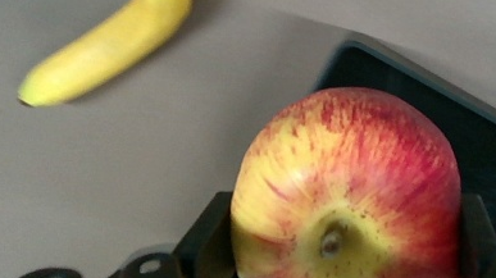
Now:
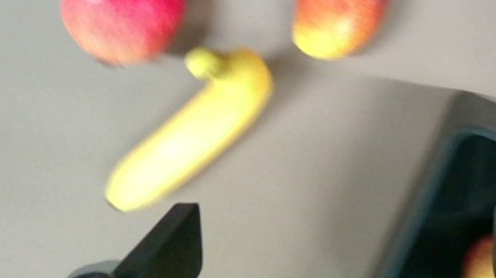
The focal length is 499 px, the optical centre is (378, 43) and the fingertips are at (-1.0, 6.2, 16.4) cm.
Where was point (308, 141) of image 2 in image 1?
[216, 63]
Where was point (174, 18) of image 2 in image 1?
out of view
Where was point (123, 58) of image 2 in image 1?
out of view
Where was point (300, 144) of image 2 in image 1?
[209, 64]
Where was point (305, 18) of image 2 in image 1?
out of view
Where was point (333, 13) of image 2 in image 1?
out of view
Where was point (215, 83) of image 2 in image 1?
out of view
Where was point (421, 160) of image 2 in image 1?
[313, 89]
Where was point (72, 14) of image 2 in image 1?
out of view
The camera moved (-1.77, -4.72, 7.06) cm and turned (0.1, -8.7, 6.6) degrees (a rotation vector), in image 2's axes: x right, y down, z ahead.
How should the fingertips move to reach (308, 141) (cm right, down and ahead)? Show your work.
In image 1: (216, 63)
Lens distortion: small
With the camera's turn undone = (216, 63) rotated by (-0.1, 8.7, -6.6) degrees = (299, 77)
Parallax in y = 77 - 141 = -64 px
Pixels from centre = 77 - 43 = 34 px
Depth = (focal length * move down - pixels from centre * move ahead) / parallax = (499 * (-4.72) - 34 * 7.06) / (-64) = (-2355.28 - 240.04) / (-64) = -2595.32 / (-64) = 40.6 cm
Right of the camera = (x - centre x) * depth / focal length = (308 - 378) * 40.6 / 499 = -5.7 cm
Down from the camera = (y - centre y) * depth / focal length = (141 - 43) * 40.6 / 499 = 8.0 cm
From the fingertips = (right, down, depth) - fingertips = (-5.7, 8.0, 40.6) - (-1.0, 6.2, 16.4) = (-4.7, 1.8, 24.2) cm
Between the fingers? no
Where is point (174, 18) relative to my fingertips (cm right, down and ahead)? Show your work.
In image 1: out of view, so can't triangulate
Depth ≈ 35.0 cm
Right of the camera = (x - centre x) * depth / focal length = (174 - 378) * 35.0 / 499 = -14.3 cm
Down from the camera = (y - centre y) * depth / focal length = (18 - 43) * 35.0 / 499 = -1.8 cm
From the fingertips = (right, down, depth) - fingertips = (-14.3, -1.8, 35.0) - (-1.0, 6.2, 16.4) = (-13.3, -8.0, 18.6) cm
Between the fingers? no
